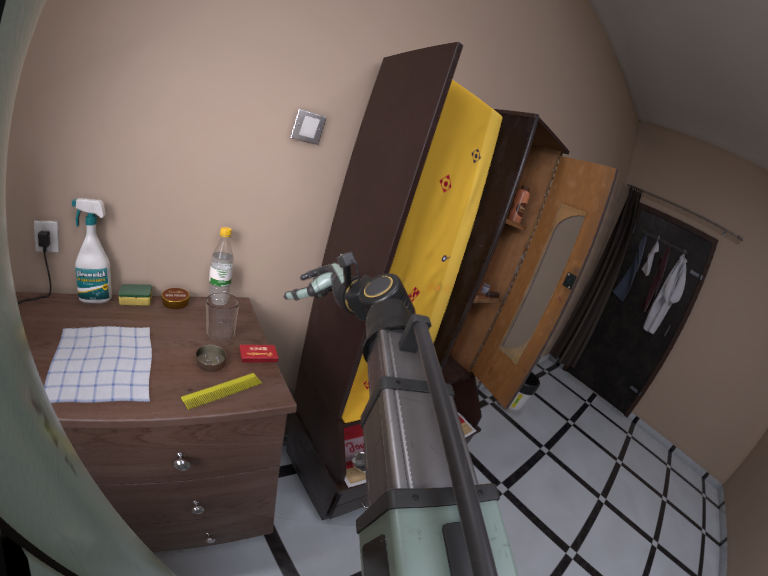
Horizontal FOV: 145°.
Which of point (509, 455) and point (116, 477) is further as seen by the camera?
point (509, 455)

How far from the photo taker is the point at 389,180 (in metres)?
0.678

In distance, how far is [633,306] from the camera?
2376 millimetres

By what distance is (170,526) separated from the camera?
1.693 feet

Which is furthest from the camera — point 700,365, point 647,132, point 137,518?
point 647,132

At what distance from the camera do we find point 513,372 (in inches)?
44.60

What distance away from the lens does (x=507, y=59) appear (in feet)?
3.163

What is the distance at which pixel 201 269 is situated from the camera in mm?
754

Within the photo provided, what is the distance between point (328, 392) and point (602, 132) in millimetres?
2525

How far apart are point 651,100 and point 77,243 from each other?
3882mm

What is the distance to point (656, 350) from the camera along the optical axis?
2135 millimetres

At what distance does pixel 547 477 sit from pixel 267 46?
2.410 meters

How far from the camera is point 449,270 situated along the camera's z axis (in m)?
1.023

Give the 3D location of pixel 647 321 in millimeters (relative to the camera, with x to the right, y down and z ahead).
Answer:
(2582, 328, 2184)

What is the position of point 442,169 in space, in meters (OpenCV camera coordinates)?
(0.171, -0.347, 0.833)

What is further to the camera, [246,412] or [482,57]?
[482,57]

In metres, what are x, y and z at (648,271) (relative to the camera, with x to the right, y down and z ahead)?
(2.591, -0.162, 2.187)

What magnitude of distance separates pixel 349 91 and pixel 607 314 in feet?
10.513

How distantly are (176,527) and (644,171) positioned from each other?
418.1cm

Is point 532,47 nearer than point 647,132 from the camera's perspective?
Yes

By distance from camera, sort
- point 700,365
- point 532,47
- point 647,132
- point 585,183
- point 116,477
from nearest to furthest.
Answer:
point 116,477, point 585,183, point 532,47, point 700,365, point 647,132

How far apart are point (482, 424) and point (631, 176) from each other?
9.587 ft

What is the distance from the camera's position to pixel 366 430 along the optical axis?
290 mm
